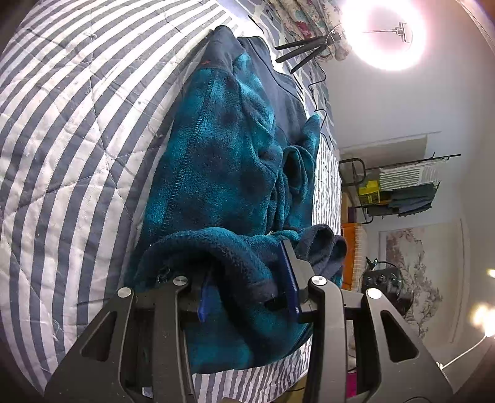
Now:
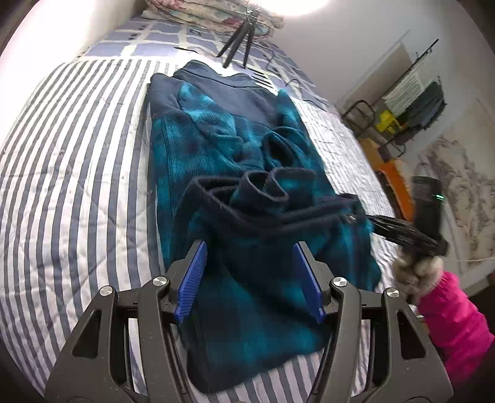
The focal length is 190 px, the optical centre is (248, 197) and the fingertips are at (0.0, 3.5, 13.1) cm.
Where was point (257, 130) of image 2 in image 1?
[277, 136]
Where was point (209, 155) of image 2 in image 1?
[241, 137]
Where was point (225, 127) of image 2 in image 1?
[266, 119]
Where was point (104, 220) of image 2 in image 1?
[94, 137]
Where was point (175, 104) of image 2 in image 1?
[230, 66]
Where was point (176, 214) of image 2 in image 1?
[184, 179]
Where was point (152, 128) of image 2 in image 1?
[195, 73]
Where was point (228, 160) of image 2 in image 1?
[254, 152]
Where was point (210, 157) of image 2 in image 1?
[241, 139]
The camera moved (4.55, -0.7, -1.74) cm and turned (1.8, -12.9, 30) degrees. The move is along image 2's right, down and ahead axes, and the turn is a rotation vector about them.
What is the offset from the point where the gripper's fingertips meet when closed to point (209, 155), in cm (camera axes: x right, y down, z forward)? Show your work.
Match in image 1: (241, 137)
Lens distortion: small
Corrected for the turn = (241, 137) rotated by (-1.8, 12.9, -30) degrees = (255, 144)
Parallax in x = 255 - 209 = 46 px
Pixels from centre = 255 - 248 = 7 px
Depth = (focal length * move right - pixels from centre * move ahead) / parallax = (190 * 4.55 - 7 * (-1.74)) / 46 = (864.5 - (-12.18)) / 46 = 876.68 / 46 = 19.1 cm
Right of the camera = (x - centre x) * depth / focal length = (209 - 248) * 19.1 / 190 = -3.9 cm
Down from the camera = (y - centre y) * depth / focal length = (155 - 197) * 19.1 / 190 = -4.2 cm
Offset = (right, down, depth) - fingertips = (-3.9, -4.2, 19.1) - (0.0, 3.5, 13.1) = (-3.9, -7.7, 6.0) cm
Between the fingers? no
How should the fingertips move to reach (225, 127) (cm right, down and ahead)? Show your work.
Match in image 1: (266, 119)
Lens distortion: small
Corrected for the turn = (266, 119) rotated by (-1.8, 12.9, -30) degrees = (267, 114)
Parallax in x = 267 - 225 = 42 px
Pixels from centre = 267 - 248 = 19 px
Depth = (focal length * move right - pixels from centre * move ahead) / parallax = (190 * 4.55 - 19 * (-1.74)) / 42 = (864.5 - (-33.06)) / 42 = 897.56 / 42 = 21.4 cm
Right of the camera: about -2.7 cm
Down from the camera: about -8.3 cm
Offset = (right, down, depth) - fingertips = (-2.7, -8.3, 21.4) - (0.0, 3.5, 13.1) = (-2.7, -11.8, 8.3) cm
Between the fingers? no
